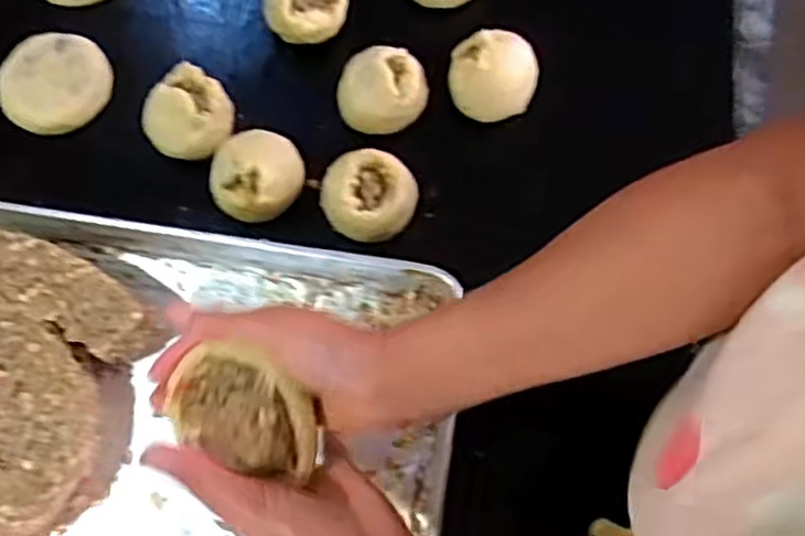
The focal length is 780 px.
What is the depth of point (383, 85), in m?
0.67
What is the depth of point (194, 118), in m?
0.68
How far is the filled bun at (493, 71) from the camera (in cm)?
68.9
